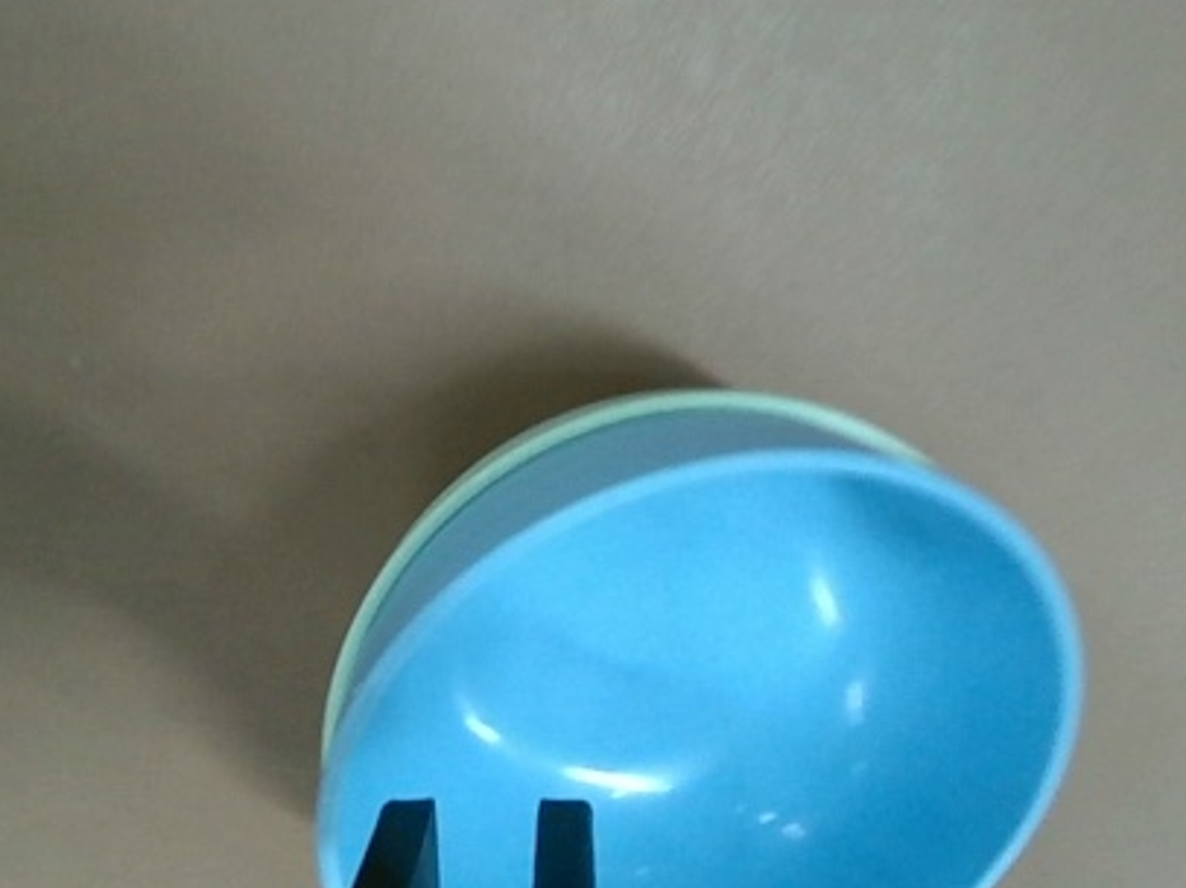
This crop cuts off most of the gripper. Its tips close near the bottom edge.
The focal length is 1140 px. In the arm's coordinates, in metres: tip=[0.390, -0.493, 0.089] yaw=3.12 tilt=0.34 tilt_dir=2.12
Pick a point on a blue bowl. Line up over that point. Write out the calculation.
Blue bowl: pixel (705, 614)
Going straight down, the gripper lands at: (439, 605)
Offset right in the image ≈ 0.057 m
Offset up in the image ≈ -0.010 m
Image right, in the arm's axes = (cos(yaw), sin(yaw)) = (cos(3.12), sin(3.12)) = (-1.000, 0.022)
Image up, in the arm's axes = (-sin(yaw), cos(yaw)) = (-0.022, -1.000)
Move = offset right · image right + offset up · image up = 0.057 · (-1.000, 0.022) + (-0.010) · (-0.022, -1.000) = (-0.057, 0.011) m
Target = tip + move = (0.390, -0.493) + (-0.057, 0.011) = (0.333, -0.482) m
Length of the move = √((-0.057)² + 0.011²) = 0.058 m
Lined up before moving (within 0.02 m)? 0.058 ≥ 0.02, so no
